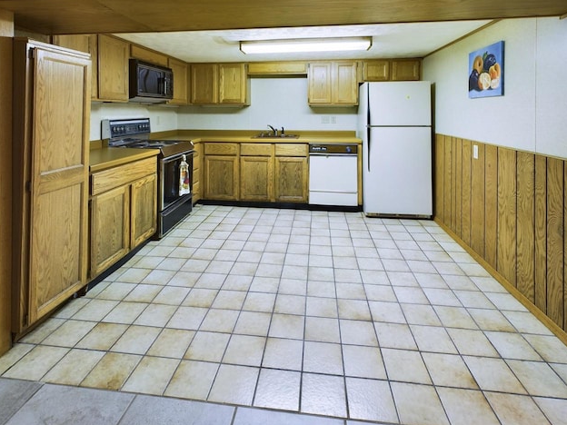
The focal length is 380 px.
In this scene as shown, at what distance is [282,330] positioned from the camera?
2.20 m

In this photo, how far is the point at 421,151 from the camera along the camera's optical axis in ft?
14.9

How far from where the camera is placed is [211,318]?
2.32 metres

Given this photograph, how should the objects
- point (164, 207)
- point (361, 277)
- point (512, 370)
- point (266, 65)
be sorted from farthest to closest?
point (266, 65) > point (164, 207) > point (361, 277) > point (512, 370)

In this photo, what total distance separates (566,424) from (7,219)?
2.65 metres

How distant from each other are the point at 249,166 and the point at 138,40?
204 cm

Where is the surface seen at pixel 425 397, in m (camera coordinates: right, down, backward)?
(0.62, 0.80, -1.65)

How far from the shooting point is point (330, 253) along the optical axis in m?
3.51

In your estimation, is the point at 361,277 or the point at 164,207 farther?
the point at 164,207

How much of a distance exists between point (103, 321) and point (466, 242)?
10.3ft

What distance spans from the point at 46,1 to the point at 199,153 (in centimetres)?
350

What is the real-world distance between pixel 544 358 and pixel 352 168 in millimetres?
3299

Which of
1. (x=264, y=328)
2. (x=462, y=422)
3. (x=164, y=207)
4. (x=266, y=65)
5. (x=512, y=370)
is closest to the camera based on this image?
(x=462, y=422)

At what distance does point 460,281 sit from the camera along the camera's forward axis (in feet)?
9.42

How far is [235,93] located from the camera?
5343mm

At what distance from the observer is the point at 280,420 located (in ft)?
4.95

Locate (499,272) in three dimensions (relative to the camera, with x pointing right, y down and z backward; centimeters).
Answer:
(165, 46, -290)

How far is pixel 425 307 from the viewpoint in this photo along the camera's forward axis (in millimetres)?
2477

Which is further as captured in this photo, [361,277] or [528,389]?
[361,277]

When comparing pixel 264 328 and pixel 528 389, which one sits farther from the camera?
pixel 264 328

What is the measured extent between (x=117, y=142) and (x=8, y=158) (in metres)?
2.38

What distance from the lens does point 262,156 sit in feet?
16.9

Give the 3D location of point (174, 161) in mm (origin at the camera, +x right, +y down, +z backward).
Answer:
(-1181, -558, -4094)
